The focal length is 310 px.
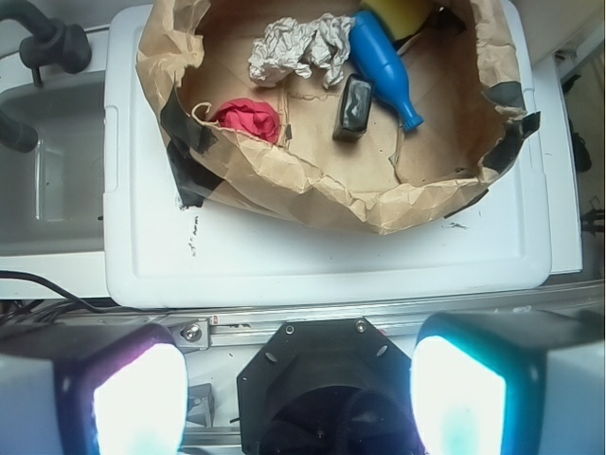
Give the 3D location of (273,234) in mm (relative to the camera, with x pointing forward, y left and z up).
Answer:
(276, 13, -2)

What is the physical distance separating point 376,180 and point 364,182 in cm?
1.1

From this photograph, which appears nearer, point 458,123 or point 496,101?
point 496,101

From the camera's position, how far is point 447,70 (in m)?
0.277

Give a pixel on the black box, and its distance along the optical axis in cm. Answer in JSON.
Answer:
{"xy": [355, 106], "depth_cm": 25.0}

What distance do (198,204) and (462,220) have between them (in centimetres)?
23.7

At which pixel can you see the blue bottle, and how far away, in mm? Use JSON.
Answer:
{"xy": [383, 64], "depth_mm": 262}

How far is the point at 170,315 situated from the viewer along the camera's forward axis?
27.5cm

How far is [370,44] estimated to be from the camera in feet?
0.860

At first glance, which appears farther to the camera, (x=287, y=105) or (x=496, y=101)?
(x=287, y=105)

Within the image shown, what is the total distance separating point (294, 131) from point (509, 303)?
0.824 ft

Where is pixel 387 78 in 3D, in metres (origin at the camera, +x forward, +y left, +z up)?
(0.263, -0.086, 0.132)

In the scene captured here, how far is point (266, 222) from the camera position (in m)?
0.276

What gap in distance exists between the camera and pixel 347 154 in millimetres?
283

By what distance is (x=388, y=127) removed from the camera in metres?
0.284

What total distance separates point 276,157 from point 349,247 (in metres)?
0.127

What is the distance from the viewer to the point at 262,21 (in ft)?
0.935

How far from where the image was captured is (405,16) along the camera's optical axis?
0.854ft
